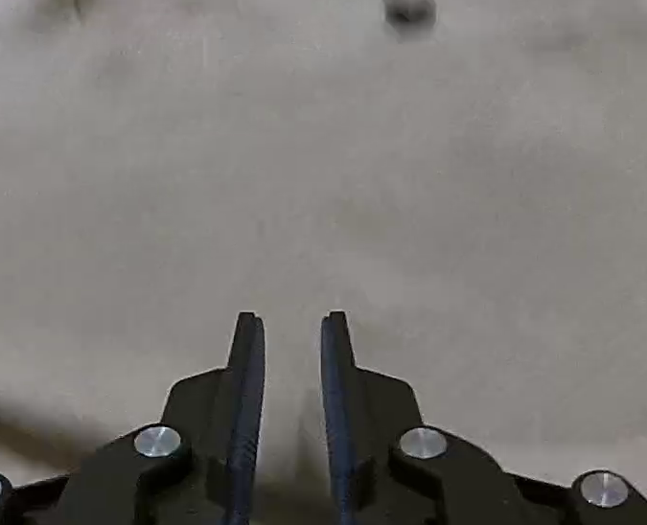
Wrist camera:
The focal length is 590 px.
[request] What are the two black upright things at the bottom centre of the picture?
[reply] Gripper fingers
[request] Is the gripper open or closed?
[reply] The gripper is open.
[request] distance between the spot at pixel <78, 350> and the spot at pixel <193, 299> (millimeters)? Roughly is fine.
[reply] ~43 mm.
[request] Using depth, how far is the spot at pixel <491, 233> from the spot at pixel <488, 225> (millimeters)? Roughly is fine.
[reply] ~3 mm.
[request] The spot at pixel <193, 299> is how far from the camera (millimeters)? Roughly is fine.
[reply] ~177 mm.
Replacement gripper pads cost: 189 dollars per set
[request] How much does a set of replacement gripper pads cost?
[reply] 189 dollars
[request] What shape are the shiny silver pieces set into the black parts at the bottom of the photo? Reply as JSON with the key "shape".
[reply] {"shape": "round"}
